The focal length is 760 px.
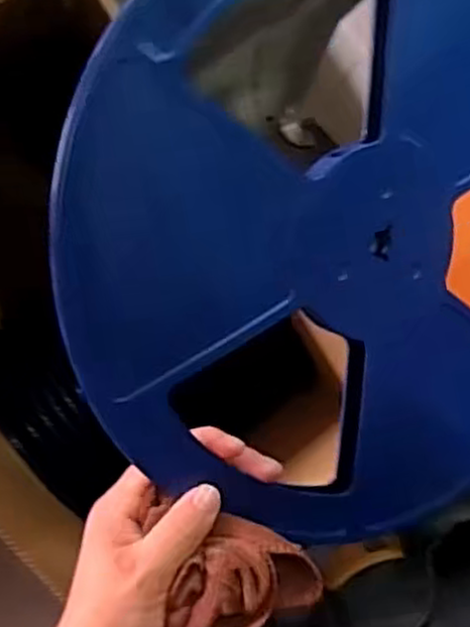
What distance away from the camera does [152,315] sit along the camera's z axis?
0.348 metres

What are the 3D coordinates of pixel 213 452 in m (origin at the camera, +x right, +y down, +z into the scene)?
(-0.011, 0.069, 0.375)

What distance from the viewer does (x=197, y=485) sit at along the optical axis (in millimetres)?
378

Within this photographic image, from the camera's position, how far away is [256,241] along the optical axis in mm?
365

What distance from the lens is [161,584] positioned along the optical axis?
0.359 m

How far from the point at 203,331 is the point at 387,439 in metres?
0.128

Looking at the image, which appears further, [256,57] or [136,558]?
[256,57]

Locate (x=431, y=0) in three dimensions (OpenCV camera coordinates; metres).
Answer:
(0.095, -0.151, 0.376)

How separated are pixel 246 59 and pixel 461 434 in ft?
2.948

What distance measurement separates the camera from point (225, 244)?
1.181 feet

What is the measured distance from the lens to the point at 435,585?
0.398 m

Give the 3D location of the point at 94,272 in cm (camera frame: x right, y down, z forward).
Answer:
(-6.1, -1.8, 33.3)

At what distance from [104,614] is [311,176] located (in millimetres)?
231

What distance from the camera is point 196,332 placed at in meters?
0.358

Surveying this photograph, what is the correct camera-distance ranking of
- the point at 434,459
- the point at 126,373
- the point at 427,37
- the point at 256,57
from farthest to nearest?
the point at 256,57
the point at 434,459
the point at 427,37
the point at 126,373

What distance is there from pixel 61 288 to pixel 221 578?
155 mm

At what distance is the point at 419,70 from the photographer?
15.03 inches

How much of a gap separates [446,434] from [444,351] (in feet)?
0.160

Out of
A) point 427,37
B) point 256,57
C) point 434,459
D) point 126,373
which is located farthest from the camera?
point 256,57

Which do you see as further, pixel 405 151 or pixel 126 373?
pixel 405 151

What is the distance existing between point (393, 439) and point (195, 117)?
20.2 cm

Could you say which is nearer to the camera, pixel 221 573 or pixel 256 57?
pixel 221 573

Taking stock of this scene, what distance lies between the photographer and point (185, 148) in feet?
1.126
